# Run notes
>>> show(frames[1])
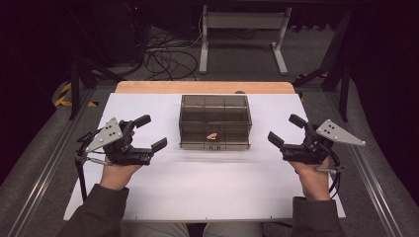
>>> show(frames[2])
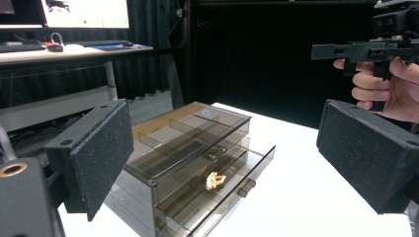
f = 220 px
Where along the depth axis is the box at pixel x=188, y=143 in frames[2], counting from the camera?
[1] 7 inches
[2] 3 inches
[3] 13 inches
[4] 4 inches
3

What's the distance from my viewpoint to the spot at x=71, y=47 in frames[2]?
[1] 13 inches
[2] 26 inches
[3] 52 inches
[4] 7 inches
3

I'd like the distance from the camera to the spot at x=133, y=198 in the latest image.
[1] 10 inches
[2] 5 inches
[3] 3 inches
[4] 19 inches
1

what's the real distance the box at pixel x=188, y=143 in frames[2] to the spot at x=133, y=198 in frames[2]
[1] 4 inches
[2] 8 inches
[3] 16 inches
1

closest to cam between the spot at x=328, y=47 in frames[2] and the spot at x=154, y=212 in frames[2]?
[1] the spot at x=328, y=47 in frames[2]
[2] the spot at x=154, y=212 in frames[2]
2

